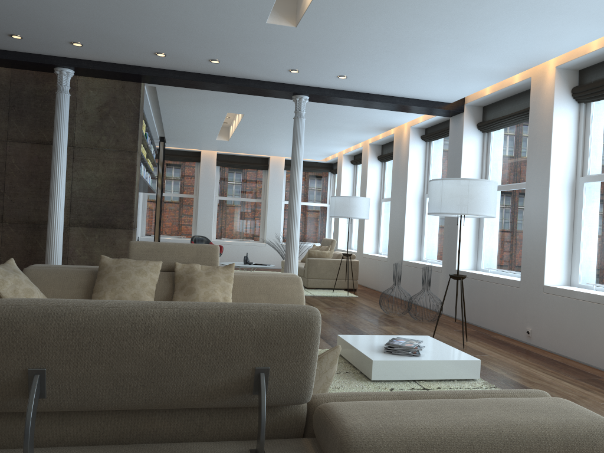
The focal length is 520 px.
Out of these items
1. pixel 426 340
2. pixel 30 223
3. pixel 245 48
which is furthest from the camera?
pixel 30 223

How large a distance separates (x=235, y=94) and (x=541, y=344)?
5.07m

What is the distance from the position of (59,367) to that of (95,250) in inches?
232

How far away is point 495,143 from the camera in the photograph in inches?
284

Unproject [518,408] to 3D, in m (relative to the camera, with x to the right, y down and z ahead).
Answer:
(0.57, 0.47, 1.36)

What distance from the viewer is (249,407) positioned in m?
1.35

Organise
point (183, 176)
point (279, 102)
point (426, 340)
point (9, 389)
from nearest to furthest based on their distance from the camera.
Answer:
point (9, 389), point (426, 340), point (279, 102), point (183, 176)

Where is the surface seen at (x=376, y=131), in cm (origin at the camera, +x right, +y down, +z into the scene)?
(136, -176, 964)

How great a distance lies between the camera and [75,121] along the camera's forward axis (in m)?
6.60

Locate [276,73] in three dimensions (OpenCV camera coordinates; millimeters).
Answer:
(-312, -1859, 6351)

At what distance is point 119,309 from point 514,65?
5.50 meters

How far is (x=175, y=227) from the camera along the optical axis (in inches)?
543

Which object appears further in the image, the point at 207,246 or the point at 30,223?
the point at 30,223

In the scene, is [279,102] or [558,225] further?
[279,102]

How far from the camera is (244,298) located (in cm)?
457

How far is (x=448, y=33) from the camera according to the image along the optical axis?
4.80 meters

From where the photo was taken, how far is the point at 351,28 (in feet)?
15.8

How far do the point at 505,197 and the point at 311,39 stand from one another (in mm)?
3415

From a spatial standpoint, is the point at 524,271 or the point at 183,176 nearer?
the point at 524,271

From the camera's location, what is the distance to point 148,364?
1201 millimetres

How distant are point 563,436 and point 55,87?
22.4 ft

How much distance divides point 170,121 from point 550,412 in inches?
368

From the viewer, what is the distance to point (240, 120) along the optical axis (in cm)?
940
